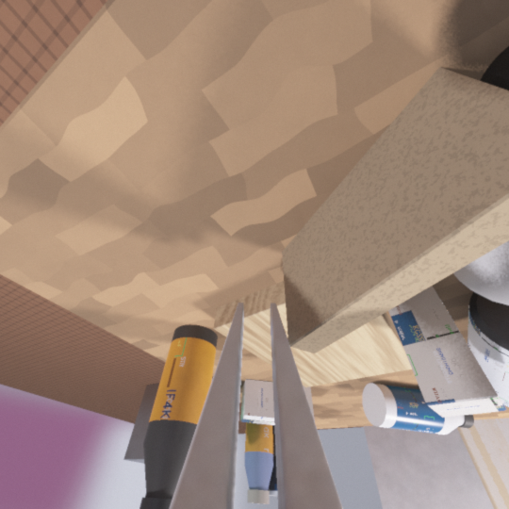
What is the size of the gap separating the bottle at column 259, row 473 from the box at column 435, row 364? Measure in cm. 28.2 cm.
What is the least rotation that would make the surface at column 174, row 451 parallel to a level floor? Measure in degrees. 68°.
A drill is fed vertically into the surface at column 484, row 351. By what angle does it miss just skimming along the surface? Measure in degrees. 18°.
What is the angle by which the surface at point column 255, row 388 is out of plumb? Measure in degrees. 0°.
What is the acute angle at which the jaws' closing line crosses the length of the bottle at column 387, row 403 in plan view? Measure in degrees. 14°.
